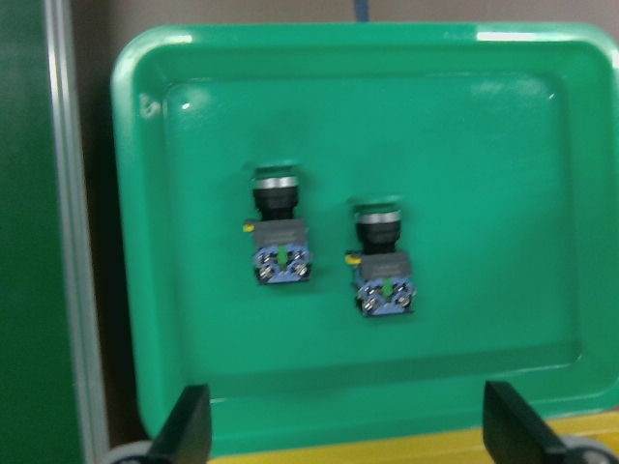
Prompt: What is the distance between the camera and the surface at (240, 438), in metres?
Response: 0.275

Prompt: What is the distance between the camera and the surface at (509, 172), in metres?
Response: 0.316

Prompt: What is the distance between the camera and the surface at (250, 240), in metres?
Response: 0.299

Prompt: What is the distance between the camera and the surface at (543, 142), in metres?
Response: 0.319

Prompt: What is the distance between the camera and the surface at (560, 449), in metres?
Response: 0.109

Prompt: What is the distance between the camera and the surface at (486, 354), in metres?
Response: 0.318

